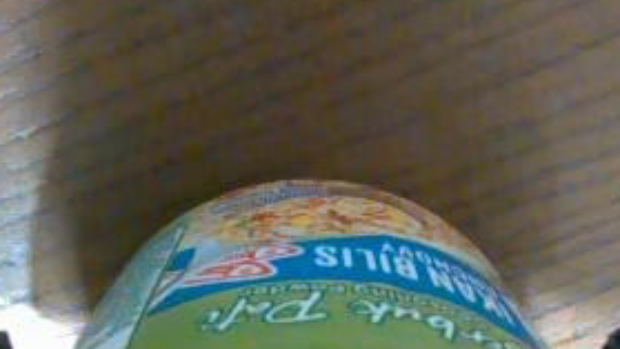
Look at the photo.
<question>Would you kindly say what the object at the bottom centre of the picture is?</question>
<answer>A container of anchovy seasoning powder</answer>
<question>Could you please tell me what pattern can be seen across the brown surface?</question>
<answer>Slanted, wood-grain-like lines</answer>
<question>Tell me the distance from the camera to the spot at pixel [363, 294].</question>
<answer>The distance from the camera to the spot at pixel [363, 294] is 78 millimeters.</answer>
<question>What is the distance between the camera and the spot at pixel [243, 263]?</question>
<answer>The distance between the lens and the spot at pixel [243, 263] is 86 millimeters.</answer>
<question>I need to know: is the yellow-green label at [310, 318] over 100 millimeters from the camera? (Y/N)</question>
<answer>N</answer>
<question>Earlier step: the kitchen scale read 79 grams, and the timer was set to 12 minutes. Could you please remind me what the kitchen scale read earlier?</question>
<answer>The kitchen scale read 79 grams.</answer>
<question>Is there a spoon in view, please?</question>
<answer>No, there isn't.</answer>
